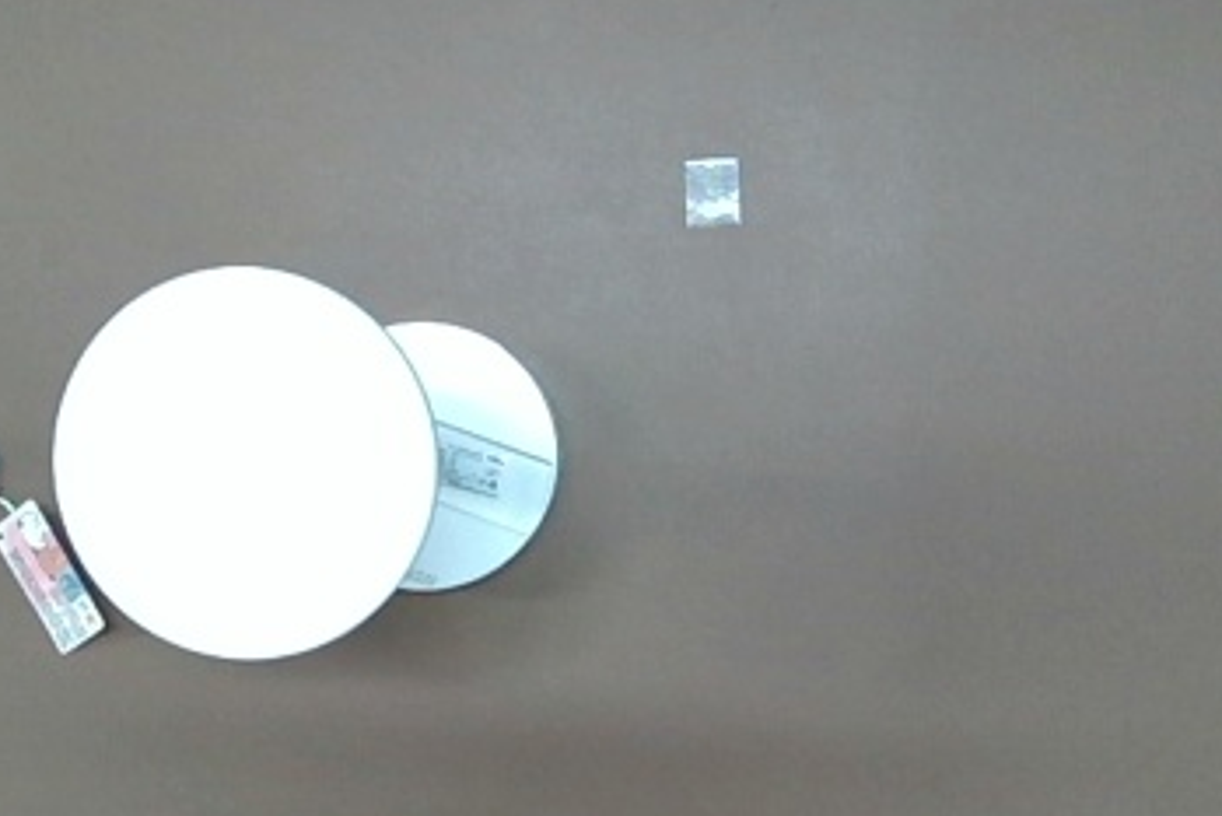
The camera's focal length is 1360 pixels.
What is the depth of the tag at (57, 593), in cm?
63.7
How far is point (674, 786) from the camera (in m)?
0.625
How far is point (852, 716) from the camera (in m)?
0.619
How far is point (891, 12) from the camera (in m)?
0.604
